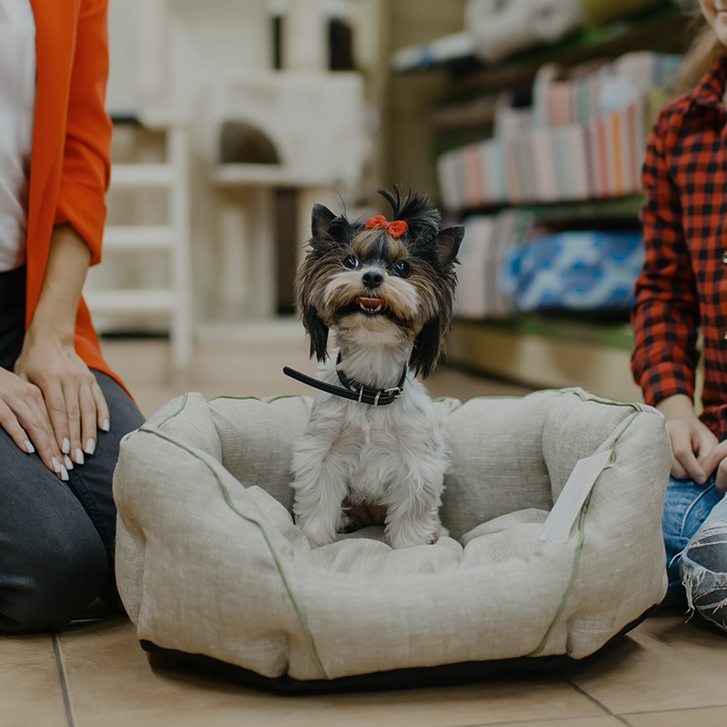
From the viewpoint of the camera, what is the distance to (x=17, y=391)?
4.83 feet

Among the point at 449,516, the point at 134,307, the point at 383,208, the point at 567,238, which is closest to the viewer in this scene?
the point at 449,516

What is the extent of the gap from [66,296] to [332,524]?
0.62 metres

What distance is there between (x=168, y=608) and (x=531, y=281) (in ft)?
8.50

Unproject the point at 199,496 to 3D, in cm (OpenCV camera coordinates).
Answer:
(-21, 17, 116)

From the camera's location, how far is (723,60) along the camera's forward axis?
168 cm

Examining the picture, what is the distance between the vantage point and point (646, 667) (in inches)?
49.3

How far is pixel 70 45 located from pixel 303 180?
4.16 m

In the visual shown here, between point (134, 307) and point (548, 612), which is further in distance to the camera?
point (134, 307)

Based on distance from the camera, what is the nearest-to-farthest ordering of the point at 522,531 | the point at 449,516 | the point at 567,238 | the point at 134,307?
the point at 522,531 → the point at 449,516 → the point at 567,238 → the point at 134,307

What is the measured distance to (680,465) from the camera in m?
1.54

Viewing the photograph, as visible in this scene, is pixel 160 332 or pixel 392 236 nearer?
pixel 392 236

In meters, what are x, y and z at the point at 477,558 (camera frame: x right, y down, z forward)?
(0.17, 0.29, 1.34)

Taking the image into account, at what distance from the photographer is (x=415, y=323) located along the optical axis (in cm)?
137

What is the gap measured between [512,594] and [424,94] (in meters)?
4.85

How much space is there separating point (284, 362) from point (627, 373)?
2068 mm

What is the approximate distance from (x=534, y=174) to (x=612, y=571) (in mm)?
2660

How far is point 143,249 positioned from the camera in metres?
4.36

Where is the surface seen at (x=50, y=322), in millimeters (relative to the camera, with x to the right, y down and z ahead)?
(-547, -72, 1565)

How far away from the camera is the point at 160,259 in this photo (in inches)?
224

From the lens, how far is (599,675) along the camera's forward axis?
1.22m

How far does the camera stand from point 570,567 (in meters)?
1.15
